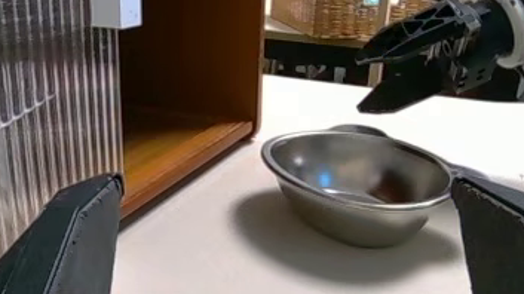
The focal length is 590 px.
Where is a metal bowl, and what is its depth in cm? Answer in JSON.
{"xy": [367, 189], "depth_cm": 45.2}
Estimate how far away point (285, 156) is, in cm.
44.1
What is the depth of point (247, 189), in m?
0.468
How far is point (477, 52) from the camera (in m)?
0.455
